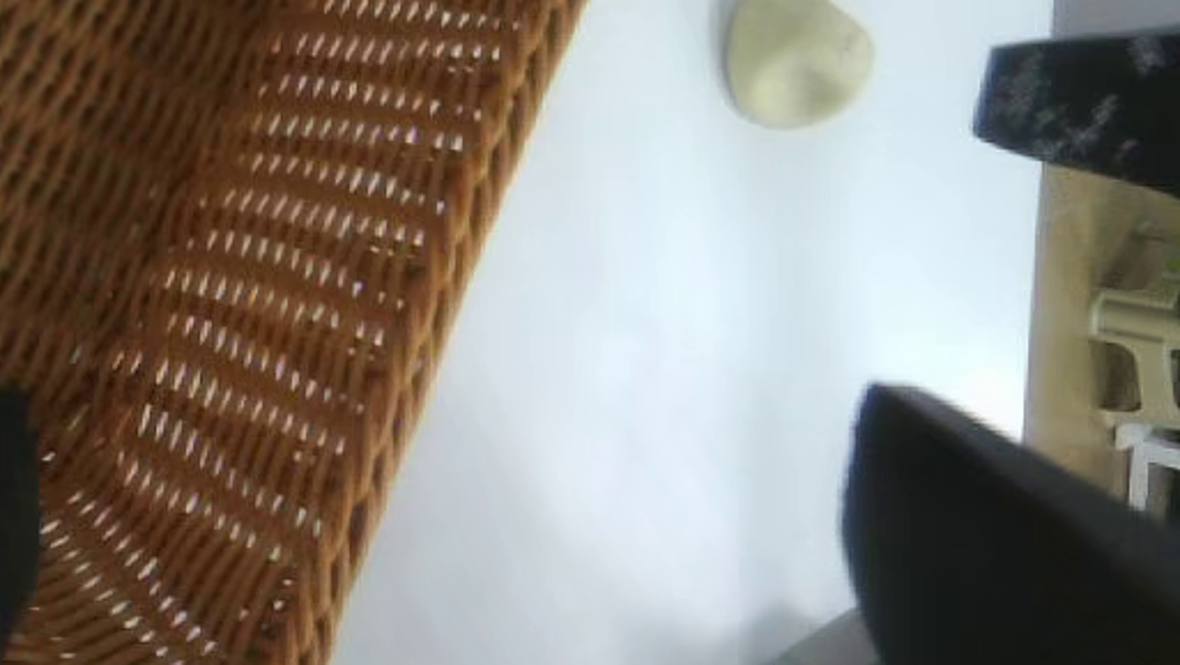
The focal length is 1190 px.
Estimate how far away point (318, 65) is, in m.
0.286
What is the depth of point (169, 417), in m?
0.273
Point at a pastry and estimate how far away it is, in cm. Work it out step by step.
Position in the image: (794, 47)
Edge pixels: (737, 4), (841, 109)
Size in the image = sqrt((841 - 737)^2 + (109 - 4)^2) = 148 px
True size ≈ 5.6 cm
Distance from the camera = focal length * true size / size in the image = 1190 * 5.6 / 148 = 45.0 cm
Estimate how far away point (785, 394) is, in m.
0.514
